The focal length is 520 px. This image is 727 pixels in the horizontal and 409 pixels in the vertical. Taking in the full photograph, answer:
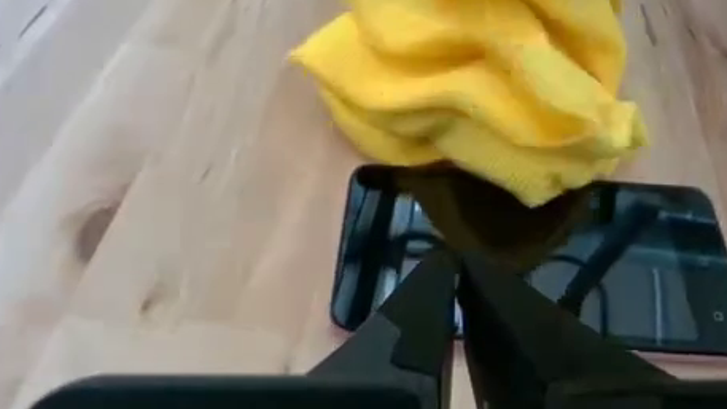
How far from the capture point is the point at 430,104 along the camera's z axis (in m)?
0.20

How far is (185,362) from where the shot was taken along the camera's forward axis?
0.600 ft

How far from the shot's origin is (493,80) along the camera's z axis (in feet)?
0.61

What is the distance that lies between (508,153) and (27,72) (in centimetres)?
23.7

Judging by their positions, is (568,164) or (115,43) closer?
(568,164)

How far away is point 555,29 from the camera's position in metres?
0.21

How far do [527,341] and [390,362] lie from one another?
0.72 inches

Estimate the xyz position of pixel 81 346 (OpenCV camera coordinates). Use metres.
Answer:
(-0.096, 0.048, 0.188)

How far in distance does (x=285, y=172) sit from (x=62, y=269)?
0.09 meters

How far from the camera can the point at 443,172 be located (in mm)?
221

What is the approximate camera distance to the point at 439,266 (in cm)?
9.4

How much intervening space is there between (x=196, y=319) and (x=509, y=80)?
14.2cm

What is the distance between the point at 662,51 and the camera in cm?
26.3

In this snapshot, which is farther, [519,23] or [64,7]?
[64,7]

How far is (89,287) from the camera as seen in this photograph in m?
0.20

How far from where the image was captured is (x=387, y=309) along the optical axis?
0.250ft

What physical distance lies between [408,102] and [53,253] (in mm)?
148

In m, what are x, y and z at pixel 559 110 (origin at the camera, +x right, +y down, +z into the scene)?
(0.068, -0.033, 0.173)

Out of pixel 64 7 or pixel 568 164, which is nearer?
pixel 568 164

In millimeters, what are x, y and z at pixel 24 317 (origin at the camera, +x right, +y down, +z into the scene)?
(-119, 40, 195)

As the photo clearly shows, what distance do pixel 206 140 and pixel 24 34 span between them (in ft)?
0.43
